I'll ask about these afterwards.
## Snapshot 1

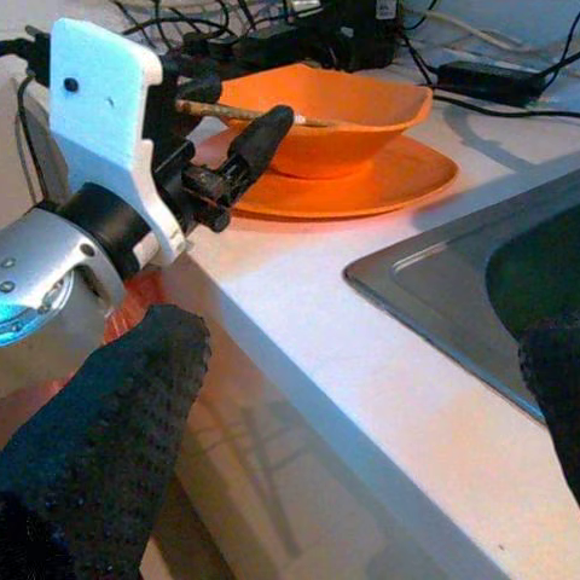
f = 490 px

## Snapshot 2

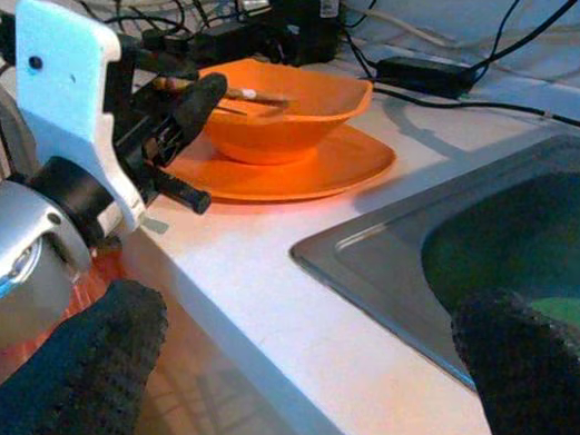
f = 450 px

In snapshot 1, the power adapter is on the right.
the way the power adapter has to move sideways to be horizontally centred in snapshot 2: left.
